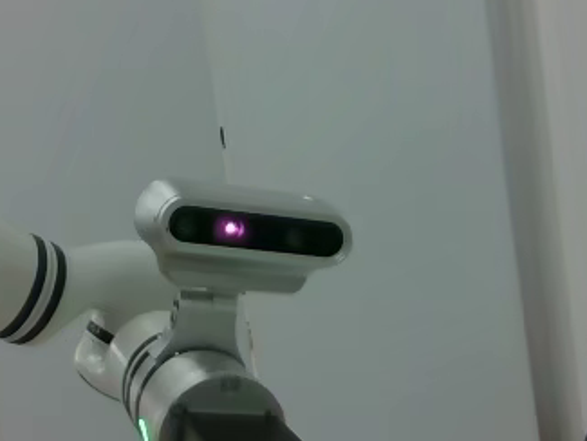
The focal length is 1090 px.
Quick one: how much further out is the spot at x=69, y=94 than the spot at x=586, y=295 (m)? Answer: approximately 0.21 m
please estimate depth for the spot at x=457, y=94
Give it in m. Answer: approximately 1.48 m
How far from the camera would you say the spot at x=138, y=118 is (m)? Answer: approximately 1.54 m
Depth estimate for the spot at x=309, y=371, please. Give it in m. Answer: approximately 1.53 m
